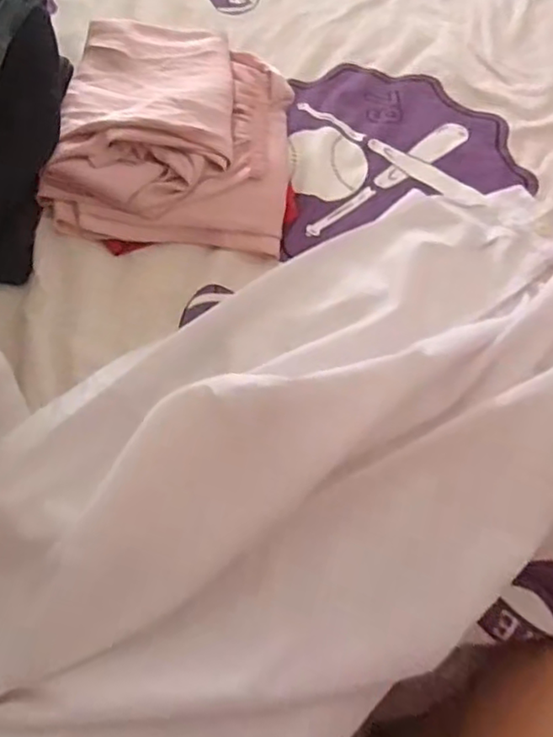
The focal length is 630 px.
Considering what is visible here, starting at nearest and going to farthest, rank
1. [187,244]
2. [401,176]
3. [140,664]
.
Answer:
[140,664], [187,244], [401,176]

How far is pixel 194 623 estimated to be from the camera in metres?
0.45

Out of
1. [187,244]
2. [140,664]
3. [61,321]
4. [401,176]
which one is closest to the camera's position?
[140,664]

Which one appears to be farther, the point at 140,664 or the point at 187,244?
the point at 187,244

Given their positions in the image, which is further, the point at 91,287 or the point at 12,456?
the point at 91,287

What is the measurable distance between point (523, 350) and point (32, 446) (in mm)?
397

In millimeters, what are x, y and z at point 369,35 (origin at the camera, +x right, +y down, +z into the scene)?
(122, -439, 773)

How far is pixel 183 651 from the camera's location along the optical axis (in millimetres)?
446

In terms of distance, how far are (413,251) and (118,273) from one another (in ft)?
0.90

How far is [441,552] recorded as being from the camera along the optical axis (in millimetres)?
475

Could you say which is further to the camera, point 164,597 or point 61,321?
point 61,321

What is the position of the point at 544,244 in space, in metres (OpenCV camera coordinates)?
(0.260, -0.128, 0.633)

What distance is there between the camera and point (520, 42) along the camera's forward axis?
0.79 m

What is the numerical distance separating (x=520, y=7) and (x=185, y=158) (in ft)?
1.90

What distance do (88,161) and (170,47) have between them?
0.631 feet

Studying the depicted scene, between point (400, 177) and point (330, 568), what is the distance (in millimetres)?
408

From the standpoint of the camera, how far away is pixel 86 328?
0.54 meters

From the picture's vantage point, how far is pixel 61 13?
73.5 cm

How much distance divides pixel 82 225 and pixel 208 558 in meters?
0.31

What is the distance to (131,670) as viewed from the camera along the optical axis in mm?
437

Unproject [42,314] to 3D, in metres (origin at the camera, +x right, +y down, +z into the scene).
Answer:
(-0.205, -0.049, 0.535)

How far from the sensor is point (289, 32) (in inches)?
30.44

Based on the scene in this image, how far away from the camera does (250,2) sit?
79.9 cm
